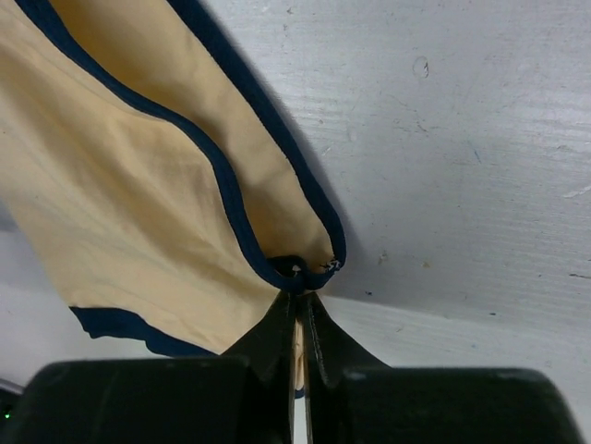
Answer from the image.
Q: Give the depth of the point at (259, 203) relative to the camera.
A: Roughly 5.3 in from the viewpoint.
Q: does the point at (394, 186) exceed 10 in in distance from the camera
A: no
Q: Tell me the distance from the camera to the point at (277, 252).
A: It's 5.6 in away.
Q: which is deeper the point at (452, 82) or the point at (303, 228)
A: The point at (303, 228) is further away.
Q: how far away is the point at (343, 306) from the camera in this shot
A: Roughly 6.1 in.
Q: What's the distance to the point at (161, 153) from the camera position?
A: Roughly 5.4 in from the viewpoint.
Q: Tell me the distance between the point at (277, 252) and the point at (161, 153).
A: It comes to 2.3 in.
